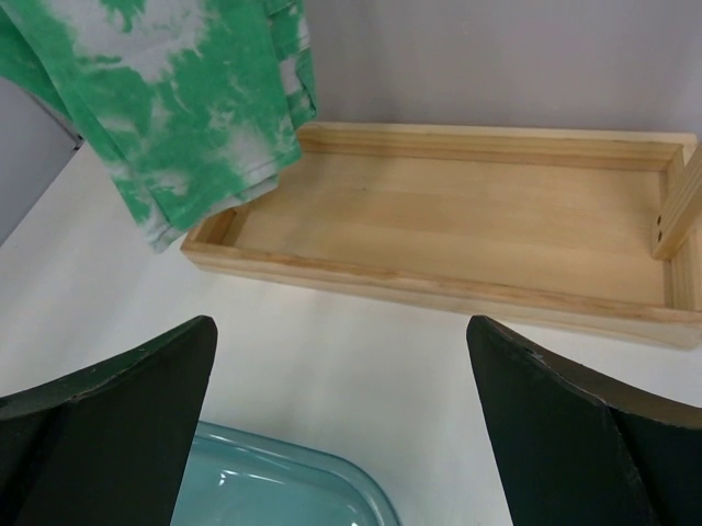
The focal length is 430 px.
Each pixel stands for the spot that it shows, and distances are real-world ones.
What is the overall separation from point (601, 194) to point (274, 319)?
41.7 cm

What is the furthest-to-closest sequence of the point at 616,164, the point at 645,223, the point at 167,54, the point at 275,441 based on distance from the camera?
the point at 616,164, the point at 645,223, the point at 275,441, the point at 167,54

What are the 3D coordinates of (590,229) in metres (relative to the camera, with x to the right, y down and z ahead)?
(0.273, -0.042, 0.485)

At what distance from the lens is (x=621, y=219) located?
48.3cm

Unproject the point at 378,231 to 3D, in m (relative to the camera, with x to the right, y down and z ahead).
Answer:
(0.036, -0.045, 0.548)

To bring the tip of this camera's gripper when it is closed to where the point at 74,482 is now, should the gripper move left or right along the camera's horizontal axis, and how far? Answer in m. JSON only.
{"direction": "left", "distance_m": 0.043}

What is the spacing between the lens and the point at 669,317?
374 mm

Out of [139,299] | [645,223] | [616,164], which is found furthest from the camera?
[139,299]

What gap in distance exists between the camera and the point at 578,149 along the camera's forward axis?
511 mm

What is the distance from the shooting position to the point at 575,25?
16.76 inches

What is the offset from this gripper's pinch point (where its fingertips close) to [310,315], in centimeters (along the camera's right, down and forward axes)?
(-4.4, 3.7, 36.5)

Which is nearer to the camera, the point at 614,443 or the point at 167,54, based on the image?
the point at 614,443

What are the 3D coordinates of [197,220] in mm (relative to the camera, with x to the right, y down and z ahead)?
(-147, -44, 411)

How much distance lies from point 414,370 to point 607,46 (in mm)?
387

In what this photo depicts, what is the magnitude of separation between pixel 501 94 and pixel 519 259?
0.20 metres

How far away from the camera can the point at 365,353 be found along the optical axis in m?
0.47

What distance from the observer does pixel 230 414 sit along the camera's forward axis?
47.2 cm

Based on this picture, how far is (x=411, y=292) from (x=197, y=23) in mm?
310

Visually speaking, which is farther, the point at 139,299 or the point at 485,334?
the point at 139,299

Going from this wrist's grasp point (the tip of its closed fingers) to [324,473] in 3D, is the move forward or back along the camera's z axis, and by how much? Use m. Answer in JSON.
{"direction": "forward", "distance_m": 0.198}

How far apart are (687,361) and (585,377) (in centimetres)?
41.2

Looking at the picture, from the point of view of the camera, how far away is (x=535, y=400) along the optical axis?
0.10 m

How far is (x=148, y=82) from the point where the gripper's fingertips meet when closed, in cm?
28.0

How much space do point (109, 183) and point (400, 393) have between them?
616mm

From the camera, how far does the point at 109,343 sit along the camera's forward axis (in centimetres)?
55.9

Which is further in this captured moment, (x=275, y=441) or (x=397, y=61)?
(x=397, y=61)

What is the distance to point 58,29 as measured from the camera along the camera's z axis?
0.923ft
